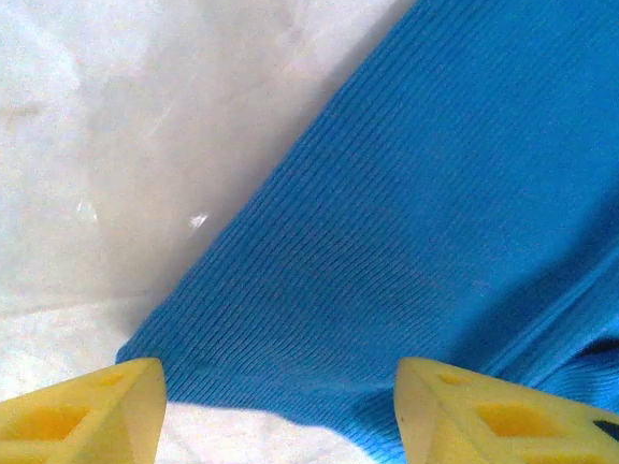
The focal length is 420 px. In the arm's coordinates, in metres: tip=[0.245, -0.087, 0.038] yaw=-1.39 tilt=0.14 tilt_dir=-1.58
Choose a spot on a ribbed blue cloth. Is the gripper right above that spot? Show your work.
Ribbed blue cloth: at (441, 221)
Going straight down, the gripper lands at: (269, 325)
Offset right in the picture ≈ 0.044 m
Offset up in the picture ≈ 0.024 m
Picture right, in the arm's axes = (cos(yaw), sin(yaw)) = (cos(-1.39), sin(-1.39)) = (0.180, -0.984)
Picture up, in the arm's axes = (-sin(yaw), cos(yaw)) = (0.984, 0.180)
Move = offset right × picture right + offset up × picture up = 0.044 × (0.180, -0.984) + 0.024 × (0.984, 0.180) = (0.032, -0.039) m
Goal = tip + move = (0.245, -0.087) + (0.032, -0.039) = (0.277, -0.126) m
Distance to move = √(0.032² + (-0.039)²) = 0.050 m
Lined up (within 0.02 m)? 0.050 ≥ 0.02, so no
